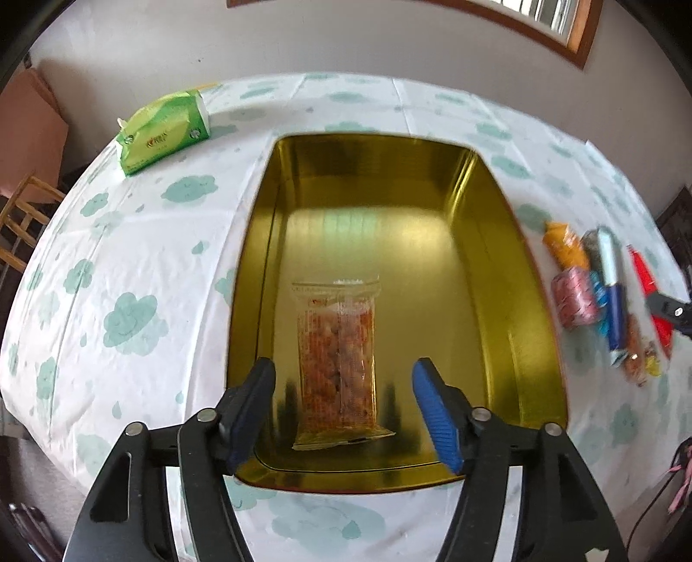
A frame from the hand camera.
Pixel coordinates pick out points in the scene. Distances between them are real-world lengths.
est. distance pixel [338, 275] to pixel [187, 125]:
0.281 metres
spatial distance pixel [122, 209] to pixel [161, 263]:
0.133 metres
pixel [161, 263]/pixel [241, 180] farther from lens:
pixel [241, 180]
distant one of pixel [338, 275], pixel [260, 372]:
pixel [338, 275]
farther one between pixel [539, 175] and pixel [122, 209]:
pixel [539, 175]
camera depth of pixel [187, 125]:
0.240 metres
